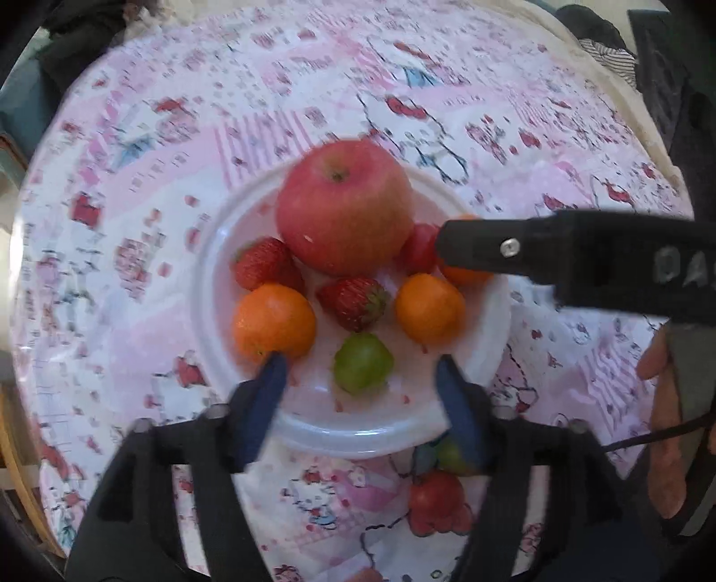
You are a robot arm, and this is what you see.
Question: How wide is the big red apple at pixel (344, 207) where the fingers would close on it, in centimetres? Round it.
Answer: 7 cm

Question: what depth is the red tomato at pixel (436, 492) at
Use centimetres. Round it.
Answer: 11 cm

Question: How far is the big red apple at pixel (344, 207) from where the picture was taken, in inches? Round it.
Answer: 5 in

